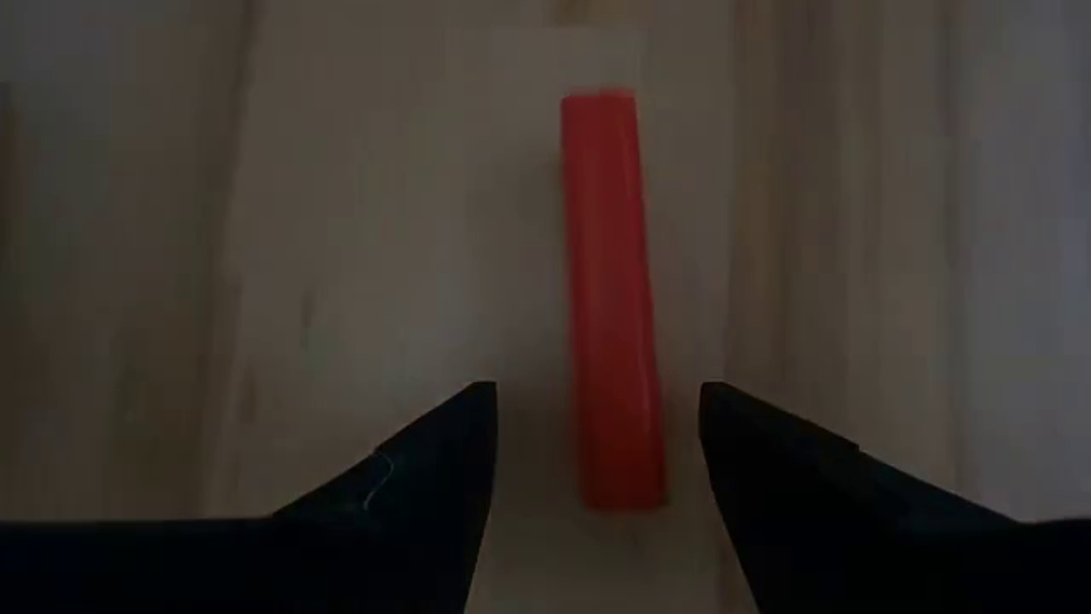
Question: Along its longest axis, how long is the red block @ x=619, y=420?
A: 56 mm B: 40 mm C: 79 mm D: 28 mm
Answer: C

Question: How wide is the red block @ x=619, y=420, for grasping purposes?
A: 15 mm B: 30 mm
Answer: A

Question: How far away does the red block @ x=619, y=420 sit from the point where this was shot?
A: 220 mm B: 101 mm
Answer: B

